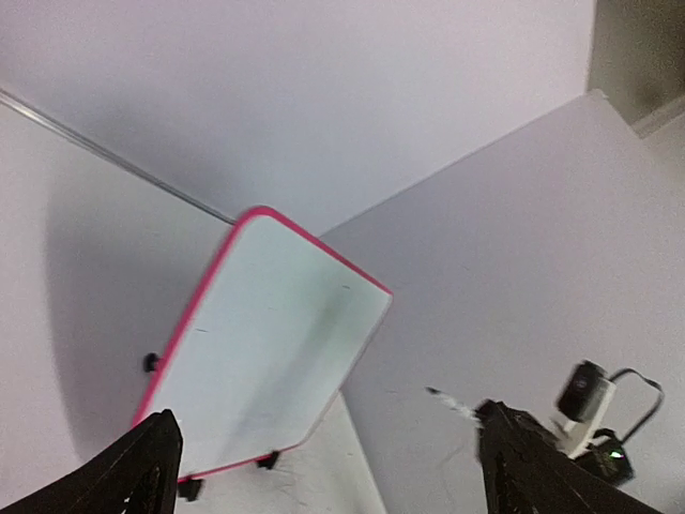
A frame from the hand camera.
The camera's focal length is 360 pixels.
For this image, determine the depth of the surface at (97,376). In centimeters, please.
30.3 centimeters.
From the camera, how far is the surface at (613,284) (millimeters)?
642 millimeters.
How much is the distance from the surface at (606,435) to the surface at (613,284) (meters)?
0.512 meters.
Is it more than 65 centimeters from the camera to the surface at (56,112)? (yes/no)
No.
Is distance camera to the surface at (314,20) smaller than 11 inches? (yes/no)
No.
